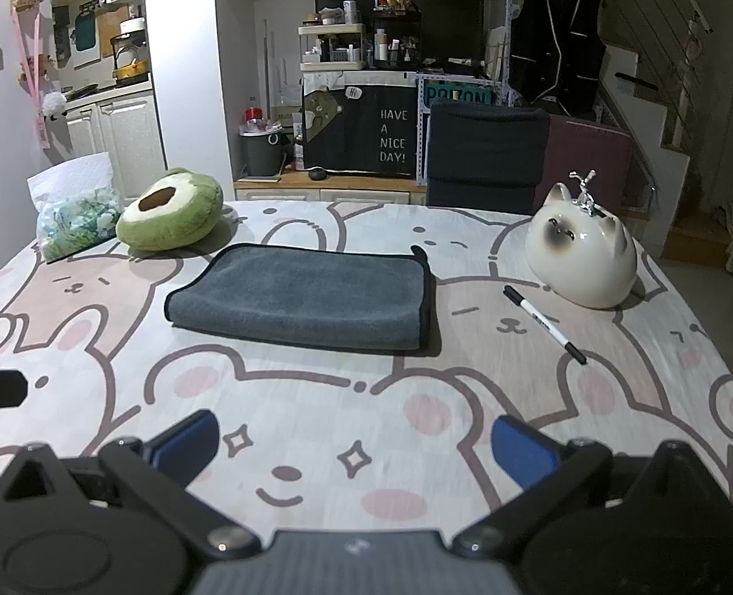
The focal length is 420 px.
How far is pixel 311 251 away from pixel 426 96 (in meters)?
1.669

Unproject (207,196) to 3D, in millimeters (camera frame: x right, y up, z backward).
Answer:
(-235, 152, -584)

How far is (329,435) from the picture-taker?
342mm

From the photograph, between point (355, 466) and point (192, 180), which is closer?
point (355, 466)

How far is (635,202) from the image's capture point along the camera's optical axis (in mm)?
2006

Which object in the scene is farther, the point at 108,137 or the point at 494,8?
the point at 108,137

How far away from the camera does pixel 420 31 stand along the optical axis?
6.426ft

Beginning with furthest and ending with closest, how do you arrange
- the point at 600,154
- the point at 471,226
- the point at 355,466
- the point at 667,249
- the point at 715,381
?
the point at 667,249 > the point at 600,154 > the point at 471,226 > the point at 715,381 > the point at 355,466

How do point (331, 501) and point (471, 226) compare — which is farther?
point (471, 226)

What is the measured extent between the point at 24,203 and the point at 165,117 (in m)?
1.380

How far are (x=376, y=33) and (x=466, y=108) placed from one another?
107.4 centimetres

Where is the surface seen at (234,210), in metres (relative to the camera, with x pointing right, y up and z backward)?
(-0.232, 0.156, -0.715)

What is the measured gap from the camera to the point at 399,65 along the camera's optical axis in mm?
1898

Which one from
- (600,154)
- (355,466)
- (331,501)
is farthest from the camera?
(600,154)

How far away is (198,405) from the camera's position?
36.4cm

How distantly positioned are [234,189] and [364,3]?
1.278 m

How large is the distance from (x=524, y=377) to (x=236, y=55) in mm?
2326

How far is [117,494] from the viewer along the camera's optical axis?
0.070 m

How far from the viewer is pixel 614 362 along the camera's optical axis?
16.02 inches

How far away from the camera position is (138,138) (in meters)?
2.141

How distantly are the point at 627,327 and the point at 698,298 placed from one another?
2036mm

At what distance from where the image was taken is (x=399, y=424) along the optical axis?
13.87 inches

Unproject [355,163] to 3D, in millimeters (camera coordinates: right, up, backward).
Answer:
(-55, 730, -2215)
